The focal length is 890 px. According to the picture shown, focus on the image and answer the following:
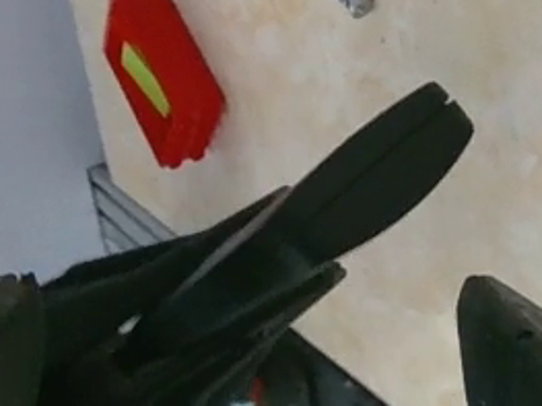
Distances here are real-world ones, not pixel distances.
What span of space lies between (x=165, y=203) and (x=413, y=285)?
32.0 centimetres

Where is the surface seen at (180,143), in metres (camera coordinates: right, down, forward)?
(-0.055, -0.037, 0.540)

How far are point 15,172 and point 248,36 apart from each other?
42.2cm

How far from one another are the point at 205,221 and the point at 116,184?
19.5 cm

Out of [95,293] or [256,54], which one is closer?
[95,293]

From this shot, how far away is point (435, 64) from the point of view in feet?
1.12

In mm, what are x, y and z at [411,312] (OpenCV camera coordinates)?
(65, 50, 418)

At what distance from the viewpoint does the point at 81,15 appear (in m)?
0.73

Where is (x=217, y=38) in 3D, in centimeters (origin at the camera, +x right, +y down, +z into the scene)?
(-3.1, -9.5, 50.9)

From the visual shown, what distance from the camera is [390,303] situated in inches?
17.06

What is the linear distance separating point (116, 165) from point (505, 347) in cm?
67.8

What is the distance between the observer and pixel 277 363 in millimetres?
570

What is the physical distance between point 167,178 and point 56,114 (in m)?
0.21

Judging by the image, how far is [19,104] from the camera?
31.81 inches

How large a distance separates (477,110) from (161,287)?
165mm

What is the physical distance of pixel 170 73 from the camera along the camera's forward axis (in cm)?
52.3

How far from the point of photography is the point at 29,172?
83.3 centimetres

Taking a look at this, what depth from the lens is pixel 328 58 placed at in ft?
1.34

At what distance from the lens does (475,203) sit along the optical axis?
1.139 ft
